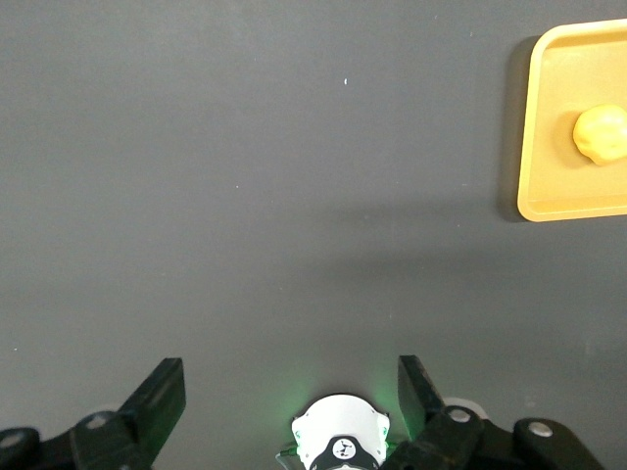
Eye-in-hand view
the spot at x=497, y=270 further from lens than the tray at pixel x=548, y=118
Yes
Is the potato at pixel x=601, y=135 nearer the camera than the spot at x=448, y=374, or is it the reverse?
The potato at pixel x=601, y=135
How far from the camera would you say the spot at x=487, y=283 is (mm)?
629 mm
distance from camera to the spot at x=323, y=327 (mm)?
656 mm
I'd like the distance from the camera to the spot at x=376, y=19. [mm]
498 mm
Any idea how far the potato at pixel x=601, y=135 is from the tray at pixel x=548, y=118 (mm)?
69 mm
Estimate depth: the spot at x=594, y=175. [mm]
564 mm
